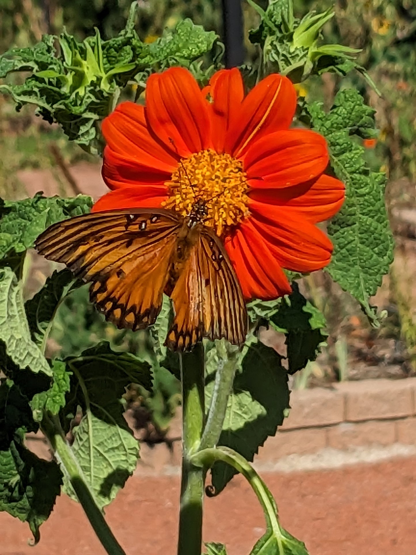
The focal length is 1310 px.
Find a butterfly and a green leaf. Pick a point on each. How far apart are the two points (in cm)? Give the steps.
Butterfly: at (153, 270), depth ≈ 38.8 cm
Green leaf: at (360, 202), depth ≈ 41.0 cm
Gap in the image plane ≈ 6.7 cm
Depth gap = 41.0 - 38.8 = 2.2 cm
Straight-line distance = sqrt(gap in the image plane^2 + depth gap^2) = sqrt(6.7^2 + 2.2^2) = 7.1 cm
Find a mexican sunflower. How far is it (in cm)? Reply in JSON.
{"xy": [228, 170], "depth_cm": 39.1}
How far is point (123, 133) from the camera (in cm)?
38.8
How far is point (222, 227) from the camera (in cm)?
39.2
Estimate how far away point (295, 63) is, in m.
0.392
